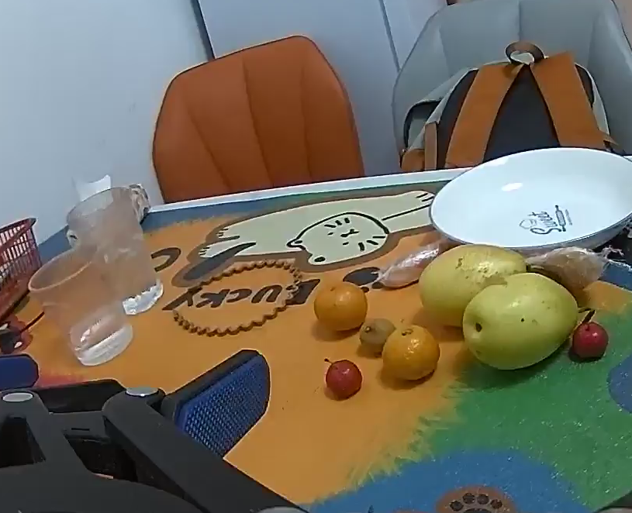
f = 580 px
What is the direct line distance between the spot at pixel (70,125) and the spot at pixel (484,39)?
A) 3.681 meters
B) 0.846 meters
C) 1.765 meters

B)

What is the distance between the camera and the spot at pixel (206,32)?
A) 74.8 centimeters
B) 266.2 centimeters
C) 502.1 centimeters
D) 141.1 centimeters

D)

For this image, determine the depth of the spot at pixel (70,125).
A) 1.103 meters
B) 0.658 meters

A)

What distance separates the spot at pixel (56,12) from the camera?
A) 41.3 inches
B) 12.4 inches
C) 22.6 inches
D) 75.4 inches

A)

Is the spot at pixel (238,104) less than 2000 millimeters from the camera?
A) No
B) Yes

B)

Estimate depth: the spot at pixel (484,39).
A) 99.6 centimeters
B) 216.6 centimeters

A)

